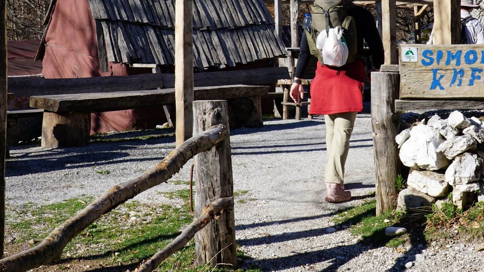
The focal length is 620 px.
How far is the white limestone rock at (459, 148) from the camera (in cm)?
479.3
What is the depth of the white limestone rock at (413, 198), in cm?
490.2
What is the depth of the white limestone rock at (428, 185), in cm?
487.9
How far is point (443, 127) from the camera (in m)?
4.98
